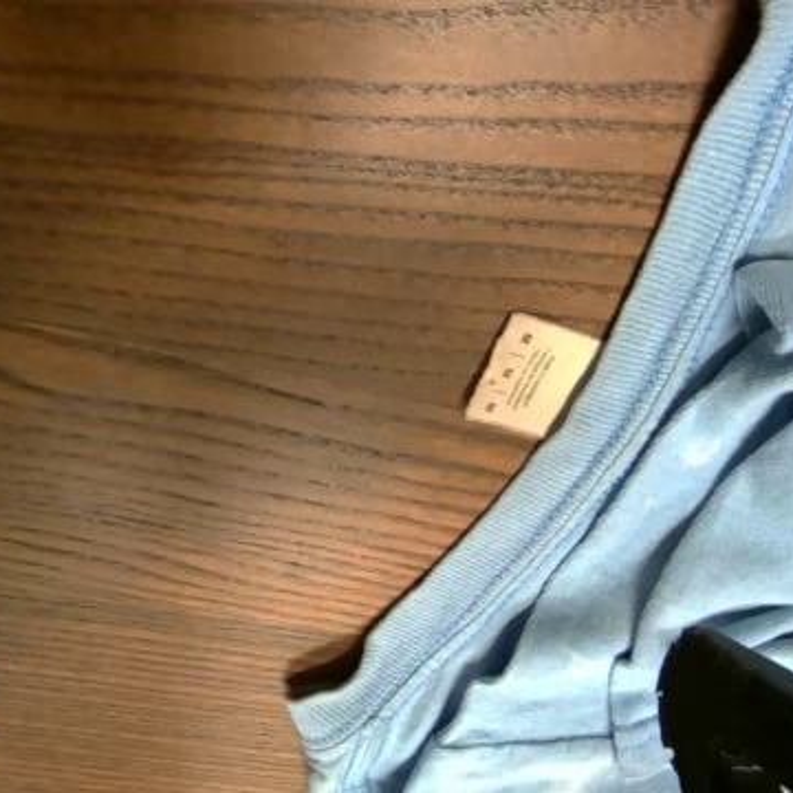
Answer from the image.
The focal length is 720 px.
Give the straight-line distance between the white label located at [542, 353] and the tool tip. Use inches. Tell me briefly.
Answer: 3.6 in in a straight line.
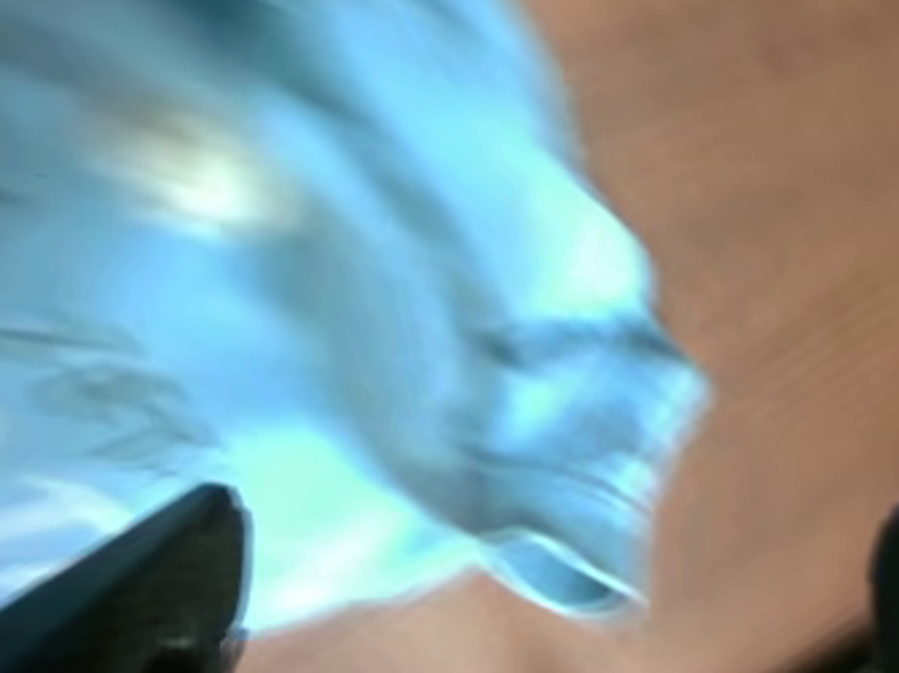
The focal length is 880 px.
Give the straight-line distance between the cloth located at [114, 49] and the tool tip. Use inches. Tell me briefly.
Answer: 5.1 in in a straight line.
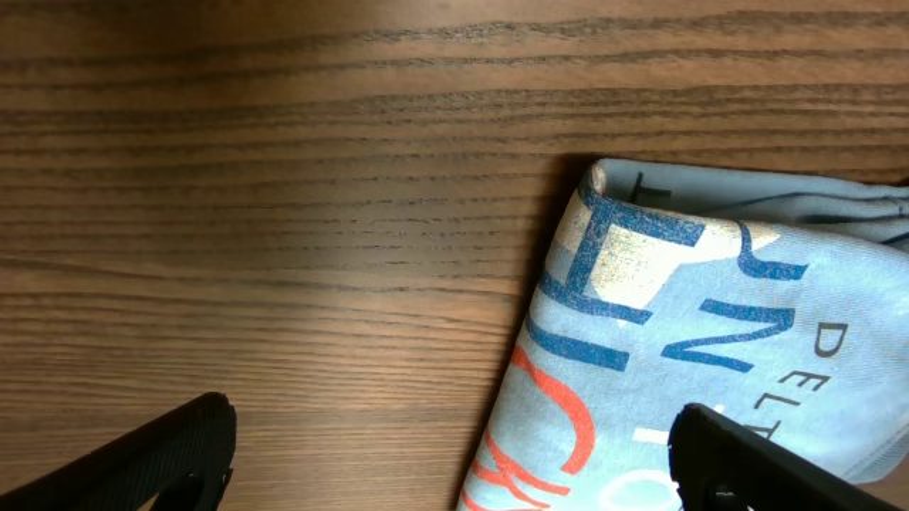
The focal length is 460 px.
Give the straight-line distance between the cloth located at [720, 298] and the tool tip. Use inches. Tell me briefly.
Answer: 3.8 in in a straight line.
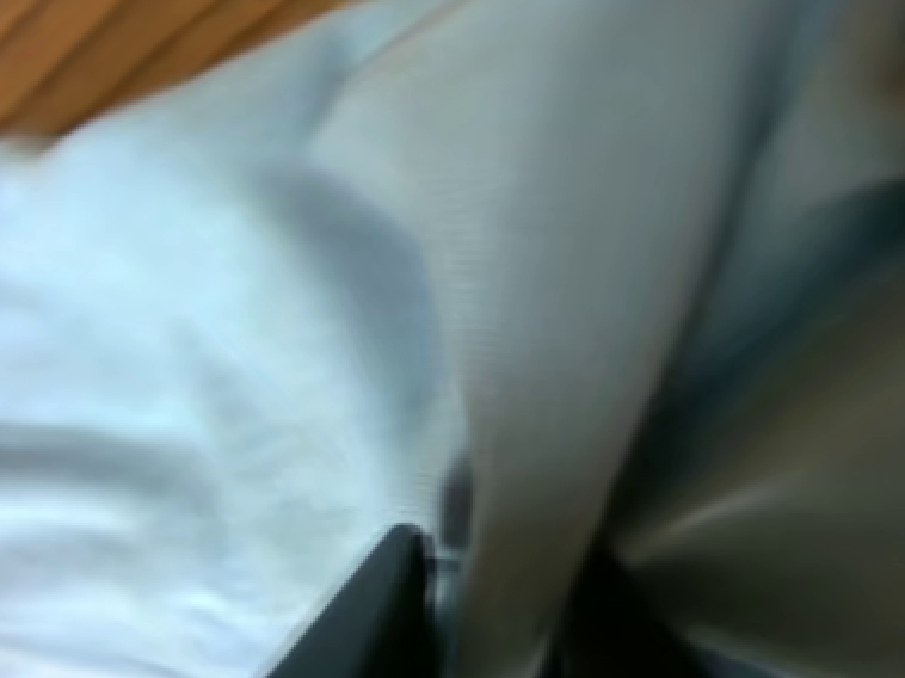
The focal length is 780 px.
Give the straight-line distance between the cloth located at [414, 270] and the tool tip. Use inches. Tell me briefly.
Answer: 1.7 in in a straight line.
